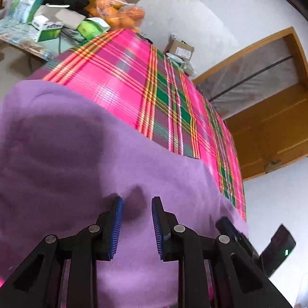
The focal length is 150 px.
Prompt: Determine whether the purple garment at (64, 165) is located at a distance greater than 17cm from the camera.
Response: no

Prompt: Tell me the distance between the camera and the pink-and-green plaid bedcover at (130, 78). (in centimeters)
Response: 24.1

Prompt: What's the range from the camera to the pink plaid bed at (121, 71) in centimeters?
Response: 23.0

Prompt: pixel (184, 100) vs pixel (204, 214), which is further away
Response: pixel (184, 100)

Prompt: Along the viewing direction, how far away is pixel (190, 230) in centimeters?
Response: 7.6

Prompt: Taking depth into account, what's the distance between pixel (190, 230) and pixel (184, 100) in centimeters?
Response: 35.6

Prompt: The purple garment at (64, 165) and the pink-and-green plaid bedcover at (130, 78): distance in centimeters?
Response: 20.9

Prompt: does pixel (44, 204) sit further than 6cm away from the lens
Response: yes

